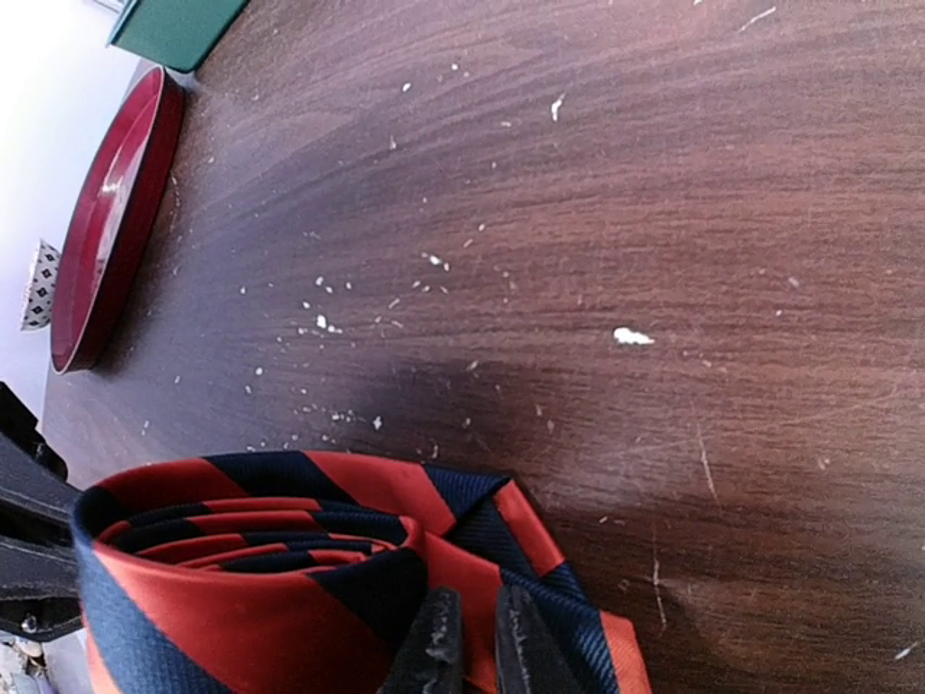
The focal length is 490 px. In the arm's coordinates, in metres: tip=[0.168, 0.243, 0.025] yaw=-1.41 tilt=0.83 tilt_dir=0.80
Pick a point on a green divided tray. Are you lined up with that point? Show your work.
Green divided tray: at (171, 32)
Where the gripper would land, going straight down: (477, 607)
Offset right in the picture ≈ -0.257 m
Offset up in the picture ≈ 0.341 m
Picture right, in the arm's axes = (cos(yaw), sin(yaw)) = (cos(-1.41), sin(-1.41)) = (0.160, -0.987)
Picture up, in the arm's axes = (-sin(yaw), cos(yaw)) = (0.987, 0.160)
Move = offset right × picture right + offset up × picture up = -0.257 × (0.160, -0.987) + 0.341 × (0.987, 0.160) = (0.295, 0.308) m
Goal = tip + move = (0.168, 0.243) + (0.295, 0.308) = (0.463, 0.551) m
Distance to move = √(0.295² + 0.308²) = 0.426 m
Lined up (within 0.02 m)? 0.426 ≥ 0.02, so no
